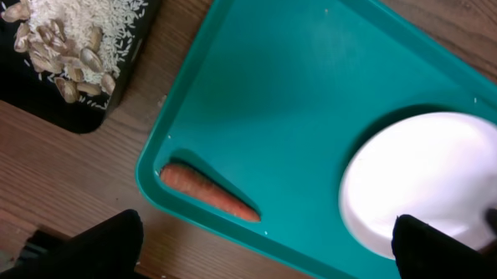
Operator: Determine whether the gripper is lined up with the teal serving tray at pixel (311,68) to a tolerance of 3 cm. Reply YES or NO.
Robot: NO
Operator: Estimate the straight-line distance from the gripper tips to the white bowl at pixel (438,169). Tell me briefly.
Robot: 29.7 cm in a straight line.
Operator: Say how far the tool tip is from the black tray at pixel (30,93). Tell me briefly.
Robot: Estimated at 29.3 cm.
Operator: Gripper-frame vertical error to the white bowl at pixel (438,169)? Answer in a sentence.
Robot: The up/down offset of the white bowl at pixel (438,169) from the tool axis, in the gripper's frame, is 11.0 cm down.
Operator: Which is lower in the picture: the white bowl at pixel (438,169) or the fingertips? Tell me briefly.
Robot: In the picture, the fingertips appear lower than the white bowl at pixel (438,169).
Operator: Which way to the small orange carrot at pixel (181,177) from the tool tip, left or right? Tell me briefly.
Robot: Left, no doubt.
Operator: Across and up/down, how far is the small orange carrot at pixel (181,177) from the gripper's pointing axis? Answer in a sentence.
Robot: Shift 9.1 cm to the left and 9.8 cm down.
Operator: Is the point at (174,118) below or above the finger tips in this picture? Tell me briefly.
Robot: The point at (174,118) appears above the finger tips in the picture.
